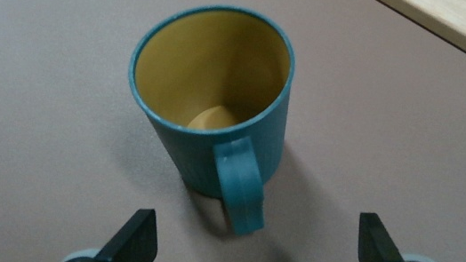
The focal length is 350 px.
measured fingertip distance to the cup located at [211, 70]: 111 mm
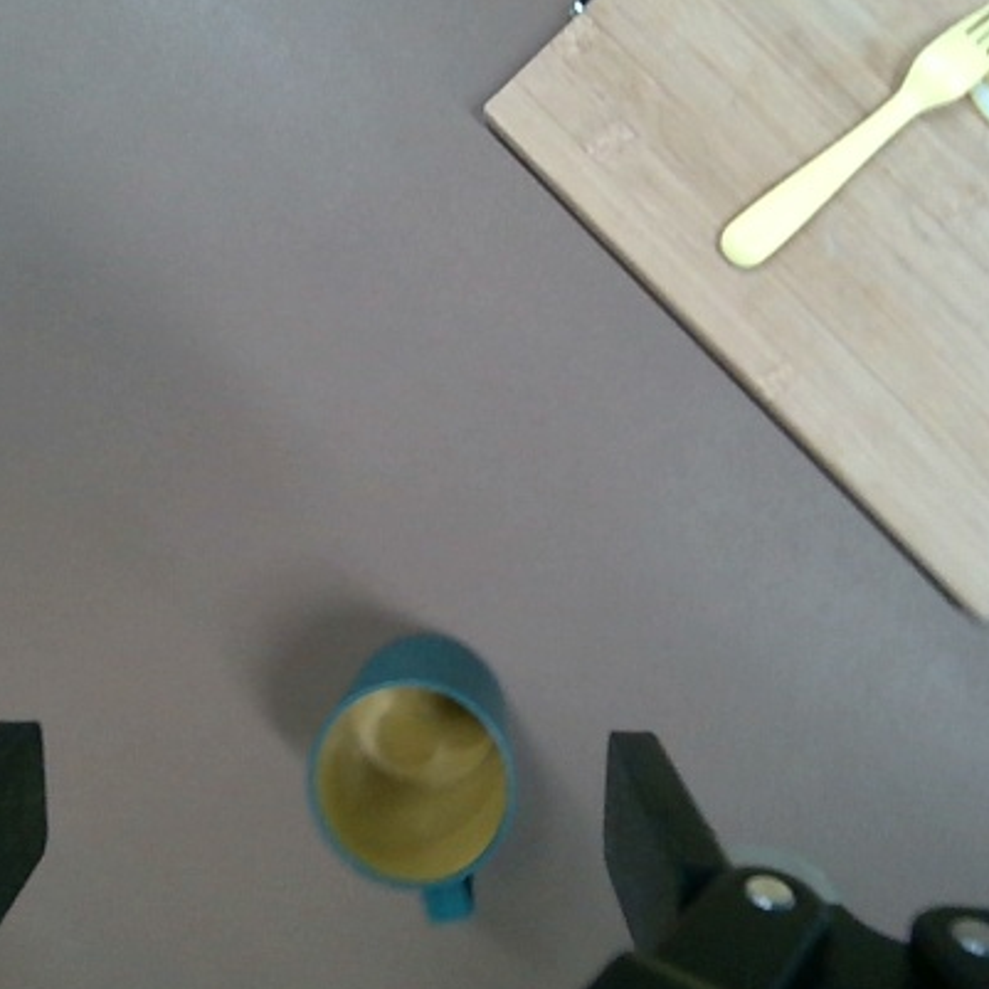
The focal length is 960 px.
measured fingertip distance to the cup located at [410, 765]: 307 mm
